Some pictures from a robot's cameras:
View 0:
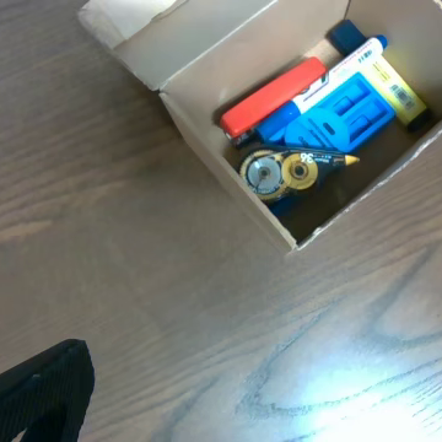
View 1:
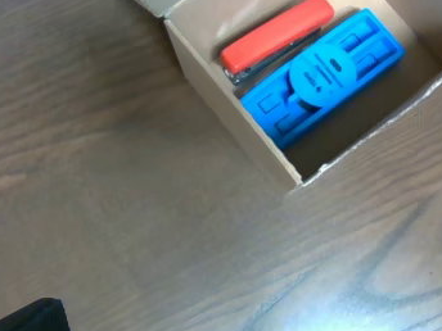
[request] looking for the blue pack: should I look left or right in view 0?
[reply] right
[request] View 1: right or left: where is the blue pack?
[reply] right
